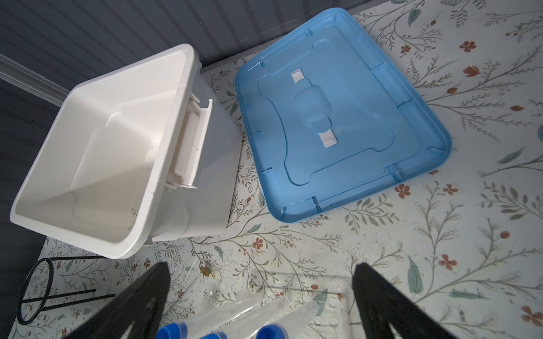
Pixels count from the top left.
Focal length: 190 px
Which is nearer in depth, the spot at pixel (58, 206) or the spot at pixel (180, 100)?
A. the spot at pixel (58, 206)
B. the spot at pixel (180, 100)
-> B. the spot at pixel (180, 100)
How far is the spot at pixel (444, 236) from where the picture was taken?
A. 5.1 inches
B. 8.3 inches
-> B. 8.3 inches
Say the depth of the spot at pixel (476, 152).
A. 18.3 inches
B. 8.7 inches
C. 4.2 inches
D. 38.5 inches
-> B. 8.7 inches
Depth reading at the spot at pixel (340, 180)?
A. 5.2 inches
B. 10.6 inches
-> B. 10.6 inches
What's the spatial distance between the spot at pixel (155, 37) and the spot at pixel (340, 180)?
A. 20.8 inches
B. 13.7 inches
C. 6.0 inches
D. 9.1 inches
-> A. 20.8 inches
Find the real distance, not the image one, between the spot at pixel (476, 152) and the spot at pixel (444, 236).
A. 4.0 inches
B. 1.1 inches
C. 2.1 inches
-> A. 4.0 inches
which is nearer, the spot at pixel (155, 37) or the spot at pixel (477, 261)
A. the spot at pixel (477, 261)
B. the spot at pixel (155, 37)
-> A. the spot at pixel (477, 261)
